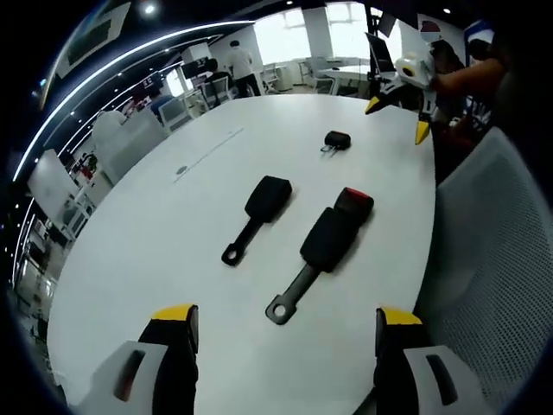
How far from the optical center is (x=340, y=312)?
179 mm

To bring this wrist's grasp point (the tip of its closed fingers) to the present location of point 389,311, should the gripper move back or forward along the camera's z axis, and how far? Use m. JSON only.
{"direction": "back", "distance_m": 0.030}

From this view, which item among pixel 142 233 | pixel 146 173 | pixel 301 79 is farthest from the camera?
pixel 301 79

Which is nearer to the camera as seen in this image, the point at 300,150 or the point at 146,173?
the point at 300,150

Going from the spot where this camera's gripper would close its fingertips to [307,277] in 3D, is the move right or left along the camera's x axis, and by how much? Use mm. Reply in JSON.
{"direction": "right", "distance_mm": 23}

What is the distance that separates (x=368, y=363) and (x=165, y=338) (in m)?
0.189

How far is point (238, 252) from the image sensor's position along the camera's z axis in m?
0.249

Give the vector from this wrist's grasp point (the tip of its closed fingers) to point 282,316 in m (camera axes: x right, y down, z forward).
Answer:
(-0.005, 0.050, 0.071)

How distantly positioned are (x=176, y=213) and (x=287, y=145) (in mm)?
290

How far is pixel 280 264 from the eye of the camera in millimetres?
231

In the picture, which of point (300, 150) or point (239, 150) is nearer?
point (300, 150)

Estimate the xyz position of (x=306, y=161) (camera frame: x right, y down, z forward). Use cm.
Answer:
(4.3, -11.9, 35.3)

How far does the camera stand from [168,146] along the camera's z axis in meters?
0.651

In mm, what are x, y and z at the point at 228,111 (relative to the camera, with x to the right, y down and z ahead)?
(-270, -528, 742)

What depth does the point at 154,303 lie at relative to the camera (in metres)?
0.221

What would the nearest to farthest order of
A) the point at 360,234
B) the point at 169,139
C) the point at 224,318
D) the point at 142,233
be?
the point at 224,318 < the point at 360,234 < the point at 142,233 < the point at 169,139

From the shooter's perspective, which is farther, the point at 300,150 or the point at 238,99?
the point at 238,99

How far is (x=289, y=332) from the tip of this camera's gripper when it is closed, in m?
0.089

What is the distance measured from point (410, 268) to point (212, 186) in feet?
1.253

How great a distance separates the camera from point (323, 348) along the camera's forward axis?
158mm

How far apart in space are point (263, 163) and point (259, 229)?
0.170 metres

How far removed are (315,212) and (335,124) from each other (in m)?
0.311

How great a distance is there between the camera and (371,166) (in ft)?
1.018

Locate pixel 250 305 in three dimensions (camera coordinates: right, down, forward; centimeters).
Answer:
(-4.2, 10.3, 20.4)

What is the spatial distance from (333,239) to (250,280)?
0.383ft

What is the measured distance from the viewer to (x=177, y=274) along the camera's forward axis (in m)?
0.248

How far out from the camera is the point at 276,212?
28.5 cm
